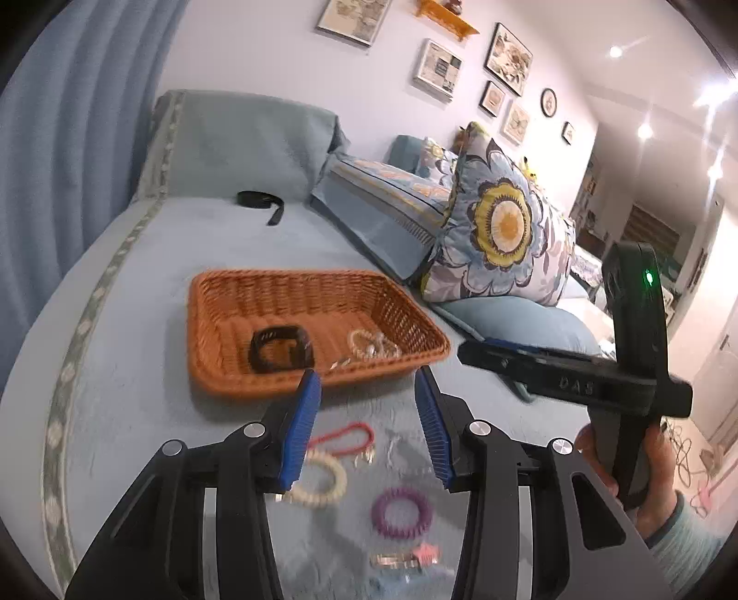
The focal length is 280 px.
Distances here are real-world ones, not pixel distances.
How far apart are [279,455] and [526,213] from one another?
0.62 metres

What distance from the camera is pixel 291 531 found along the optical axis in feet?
0.53

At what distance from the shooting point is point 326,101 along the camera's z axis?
108.8 cm

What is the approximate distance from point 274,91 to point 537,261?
1.24 meters

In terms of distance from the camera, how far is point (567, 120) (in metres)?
1.82

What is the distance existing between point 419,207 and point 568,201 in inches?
119.46

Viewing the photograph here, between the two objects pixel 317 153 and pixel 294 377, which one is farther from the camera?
pixel 317 153

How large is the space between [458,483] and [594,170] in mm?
5314

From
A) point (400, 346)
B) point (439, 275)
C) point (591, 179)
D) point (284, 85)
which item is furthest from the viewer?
point (591, 179)

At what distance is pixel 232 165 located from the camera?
910 millimetres

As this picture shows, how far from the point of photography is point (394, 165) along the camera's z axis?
54.78 inches

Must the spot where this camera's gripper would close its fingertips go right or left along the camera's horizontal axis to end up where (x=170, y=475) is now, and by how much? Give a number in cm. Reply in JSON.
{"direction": "left", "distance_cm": 5.5}

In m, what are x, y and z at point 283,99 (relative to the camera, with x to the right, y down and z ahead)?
(-0.352, -0.856, 0.913)

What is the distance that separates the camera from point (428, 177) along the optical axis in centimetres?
125.1

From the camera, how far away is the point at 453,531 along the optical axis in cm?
18.7

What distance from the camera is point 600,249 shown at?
3554 mm

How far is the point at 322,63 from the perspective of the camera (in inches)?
37.61

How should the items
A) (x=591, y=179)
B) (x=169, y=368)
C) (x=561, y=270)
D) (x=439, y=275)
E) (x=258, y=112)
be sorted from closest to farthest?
(x=169, y=368), (x=439, y=275), (x=561, y=270), (x=258, y=112), (x=591, y=179)

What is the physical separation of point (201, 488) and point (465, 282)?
54.4cm

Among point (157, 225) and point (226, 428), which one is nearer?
point (226, 428)

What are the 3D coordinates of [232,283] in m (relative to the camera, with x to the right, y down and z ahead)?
(-0.175, -0.028, 0.334)

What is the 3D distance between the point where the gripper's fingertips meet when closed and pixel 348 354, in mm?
213

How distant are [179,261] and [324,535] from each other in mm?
492

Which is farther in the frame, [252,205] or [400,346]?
[252,205]

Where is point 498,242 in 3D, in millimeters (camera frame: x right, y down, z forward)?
(257, -125, 511)

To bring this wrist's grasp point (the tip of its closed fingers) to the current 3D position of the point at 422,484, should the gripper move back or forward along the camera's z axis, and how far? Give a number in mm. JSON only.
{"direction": "forward", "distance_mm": 98}

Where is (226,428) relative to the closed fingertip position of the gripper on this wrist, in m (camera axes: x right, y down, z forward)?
(-0.131, 0.078, 0.090)
